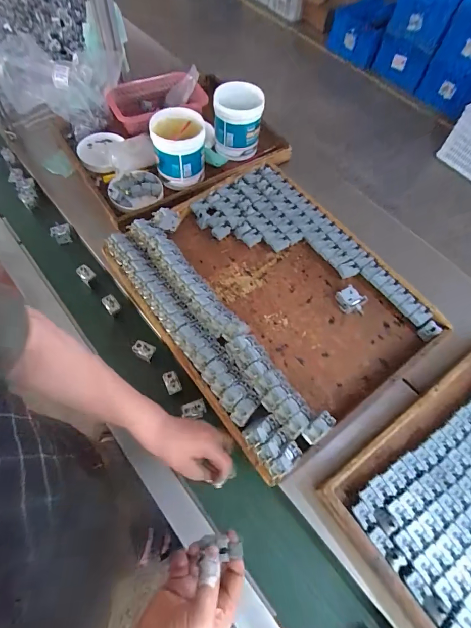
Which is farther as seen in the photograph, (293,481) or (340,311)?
(340,311)

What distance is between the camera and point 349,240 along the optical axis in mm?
651

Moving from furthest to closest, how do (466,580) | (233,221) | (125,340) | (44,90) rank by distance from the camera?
(44,90) → (125,340) → (233,221) → (466,580)

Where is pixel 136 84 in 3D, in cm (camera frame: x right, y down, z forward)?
(-27.9, -64.8, 98.1)

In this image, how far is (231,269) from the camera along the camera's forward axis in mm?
663

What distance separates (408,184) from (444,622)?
202.7 cm

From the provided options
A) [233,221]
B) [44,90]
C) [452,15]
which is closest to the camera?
[233,221]

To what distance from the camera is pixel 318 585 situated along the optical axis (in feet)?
1.71

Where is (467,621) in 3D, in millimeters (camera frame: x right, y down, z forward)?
(308, 407, 462)

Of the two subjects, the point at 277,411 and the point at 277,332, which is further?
the point at 277,332

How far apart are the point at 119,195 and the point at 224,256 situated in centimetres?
36.5

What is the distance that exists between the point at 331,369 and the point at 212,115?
0.77 meters

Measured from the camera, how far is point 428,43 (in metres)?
2.14

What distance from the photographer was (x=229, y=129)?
0.86 m

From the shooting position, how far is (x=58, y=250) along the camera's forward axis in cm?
76.1

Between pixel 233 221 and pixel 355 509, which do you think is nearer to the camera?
pixel 355 509

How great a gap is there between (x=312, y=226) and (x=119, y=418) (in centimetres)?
47.8

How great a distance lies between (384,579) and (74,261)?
79.3 cm

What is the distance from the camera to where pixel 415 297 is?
0.60 metres

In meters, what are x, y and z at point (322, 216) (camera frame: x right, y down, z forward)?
(0.168, -0.190, 0.674)

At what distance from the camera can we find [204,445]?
1.657ft

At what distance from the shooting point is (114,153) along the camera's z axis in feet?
3.00

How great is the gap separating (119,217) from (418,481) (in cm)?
79.7
